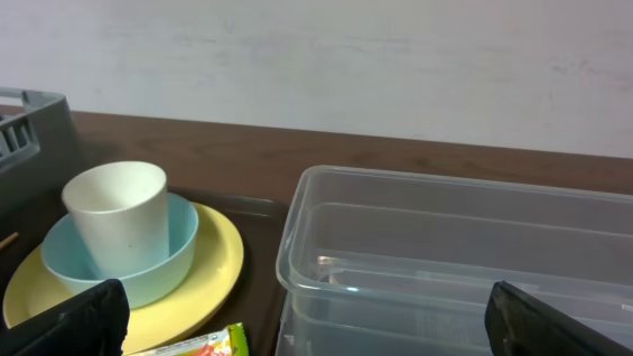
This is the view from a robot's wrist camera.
In camera coordinates, the spot at (411, 240) has a depth of 33 centimeters.
Depth-wise, the spot at (596, 31) exceeds the spot at (122, 271) by 22 centimeters.
The distance from the camera to the spot at (273, 196) is 44 centimeters.
Relative to the camera, the spot at (245, 155) sits at a depth of 53 centimeters.
The depth at the spot at (343, 77) is 57 centimeters.
